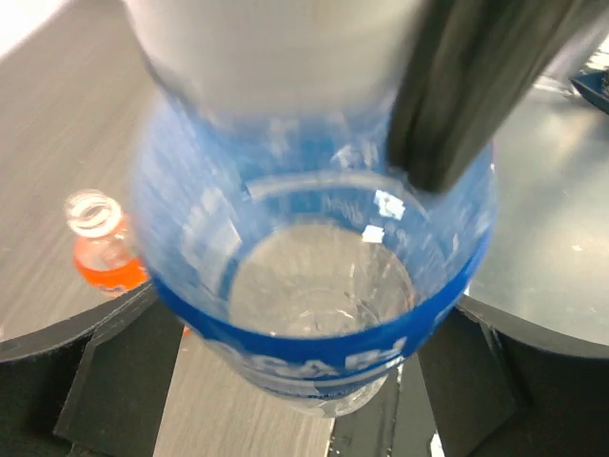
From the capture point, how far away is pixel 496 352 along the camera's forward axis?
0.081 meters

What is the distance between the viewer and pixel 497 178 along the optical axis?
572 mm

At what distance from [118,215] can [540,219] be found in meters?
0.546

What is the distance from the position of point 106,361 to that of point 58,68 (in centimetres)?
73.9

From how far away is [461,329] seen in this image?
9.9cm

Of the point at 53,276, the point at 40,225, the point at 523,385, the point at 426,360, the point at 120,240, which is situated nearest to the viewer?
the point at 523,385

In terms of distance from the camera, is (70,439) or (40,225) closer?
(70,439)

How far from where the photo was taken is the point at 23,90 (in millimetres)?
603

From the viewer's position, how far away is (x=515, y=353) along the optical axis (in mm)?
74

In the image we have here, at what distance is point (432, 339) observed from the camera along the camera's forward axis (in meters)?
0.121

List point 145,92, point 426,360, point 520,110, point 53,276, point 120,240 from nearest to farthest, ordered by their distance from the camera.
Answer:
point 426,360 < point 120,240 < point 53,276 < point 145,92 < point 520,110

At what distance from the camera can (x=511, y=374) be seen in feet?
0.251

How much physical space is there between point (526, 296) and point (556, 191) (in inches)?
7.97

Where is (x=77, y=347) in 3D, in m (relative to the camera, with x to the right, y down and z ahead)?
(-0.049, 0.025, 0.079)

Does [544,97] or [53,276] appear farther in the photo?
[544,97]

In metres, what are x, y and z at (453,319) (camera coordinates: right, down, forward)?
(0.041, 0.025, 0.103)

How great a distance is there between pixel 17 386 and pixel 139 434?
0.057m

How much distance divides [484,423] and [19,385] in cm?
9.6

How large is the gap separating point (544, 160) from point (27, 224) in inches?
30.06

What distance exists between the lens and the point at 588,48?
2.152 ft

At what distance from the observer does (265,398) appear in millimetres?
385

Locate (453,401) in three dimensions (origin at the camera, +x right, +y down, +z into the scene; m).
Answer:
(0.042, 0.048, 0.105)

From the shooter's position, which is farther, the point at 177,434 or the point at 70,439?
the point at 177,434
